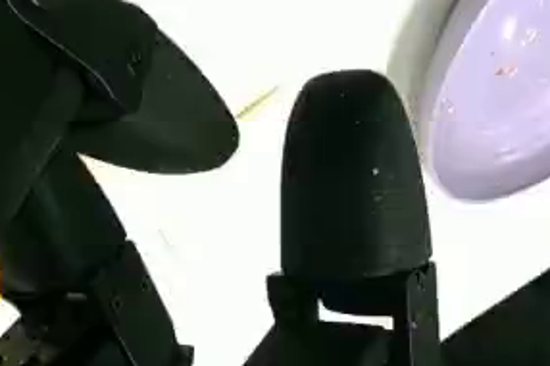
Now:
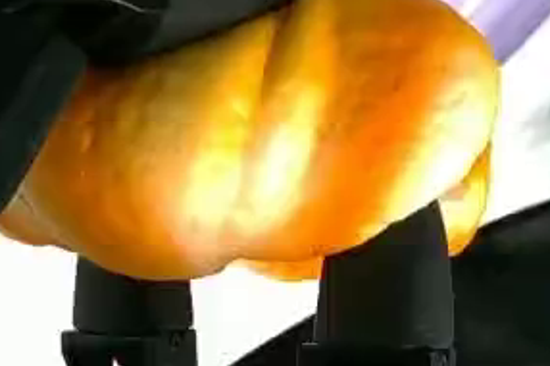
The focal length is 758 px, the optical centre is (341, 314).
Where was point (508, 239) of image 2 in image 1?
out of view
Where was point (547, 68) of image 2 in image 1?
out of view
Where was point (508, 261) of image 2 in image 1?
out of view
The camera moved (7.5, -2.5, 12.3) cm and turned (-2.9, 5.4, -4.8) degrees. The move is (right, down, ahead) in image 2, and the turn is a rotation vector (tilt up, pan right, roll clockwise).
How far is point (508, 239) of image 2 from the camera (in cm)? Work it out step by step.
In image 1: out of view, so can't triangulate
Depth by eye ≈ 88.9 cm
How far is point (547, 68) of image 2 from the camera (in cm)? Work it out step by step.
In image 1: out of view, so can't triangulate
Depth by eye ≈ 39.1 cm
